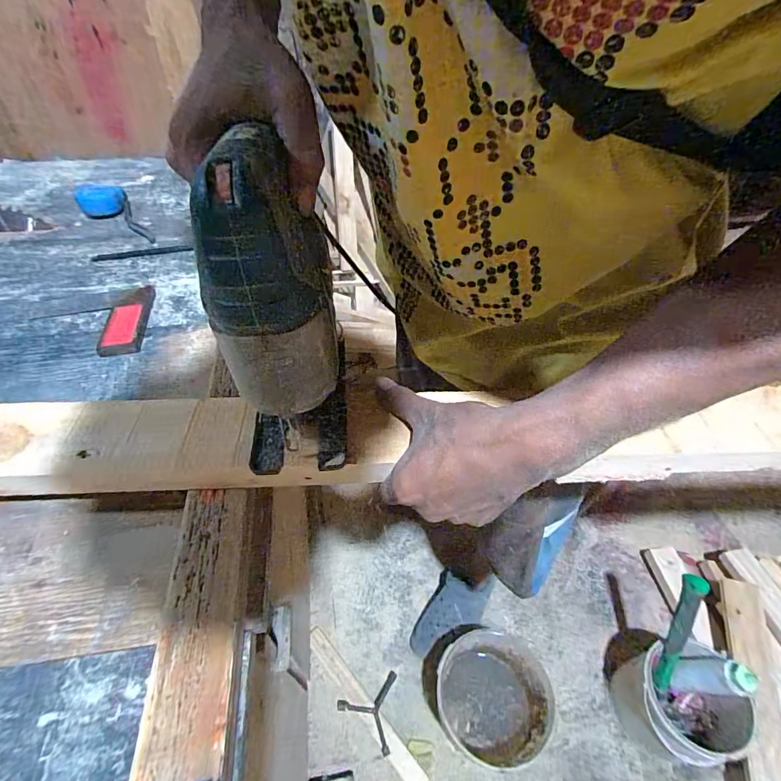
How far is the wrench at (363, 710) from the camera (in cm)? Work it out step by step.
Opposite edges: (391, 670), (384, 756)
True size across the view ≈ 17.7 cm
Apparent size = √((391 - 384)² + (756 - 670)²) = 86 px
Focal length ≈ 420 px
Distance from the camera = focal length × true size / apparent size = 420 × 17.7 / 86 = 86.4 cm
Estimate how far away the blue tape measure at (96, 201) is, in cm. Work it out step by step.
Opposite edges: (74, 199), (126, 199)
True size across the view ≈ 8.9 cm
Apparent size = 126 - 74 = 52 px
Distance from the camera = focal length × true size / apparent size = 420 × 8.9 / 52 = 71.9 cm
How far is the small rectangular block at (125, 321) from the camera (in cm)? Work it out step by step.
Opposite edges: (139, 288), (114, 356)
True size across the view ≈ 8.9 cm
Apparent size = √((139 - 114)² + (356 - 288)²) = 72 px
Distance from the camera = focal length × true size / apparent size = 420 × 8.9 / 72 = 51.9 cm
